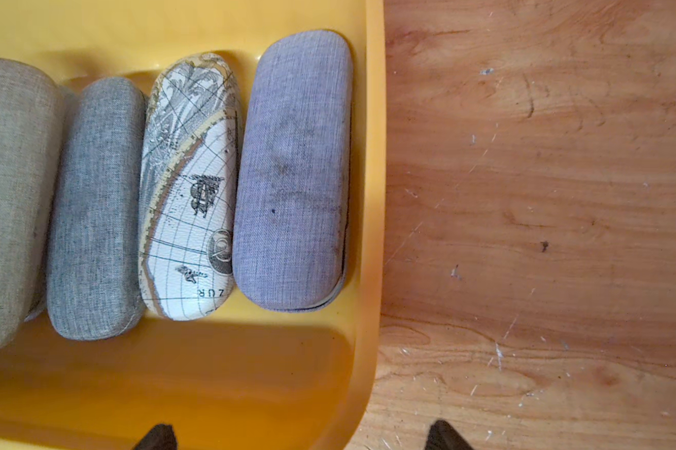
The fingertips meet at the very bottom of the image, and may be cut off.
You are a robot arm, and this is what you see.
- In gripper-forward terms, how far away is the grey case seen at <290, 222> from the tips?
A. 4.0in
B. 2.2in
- A.
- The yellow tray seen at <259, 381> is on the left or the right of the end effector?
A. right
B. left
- B.
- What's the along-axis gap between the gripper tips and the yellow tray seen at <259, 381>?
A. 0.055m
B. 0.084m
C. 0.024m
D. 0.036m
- B.
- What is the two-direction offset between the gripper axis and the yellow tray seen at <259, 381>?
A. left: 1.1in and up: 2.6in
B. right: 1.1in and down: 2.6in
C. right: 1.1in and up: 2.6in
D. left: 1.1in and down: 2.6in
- D.
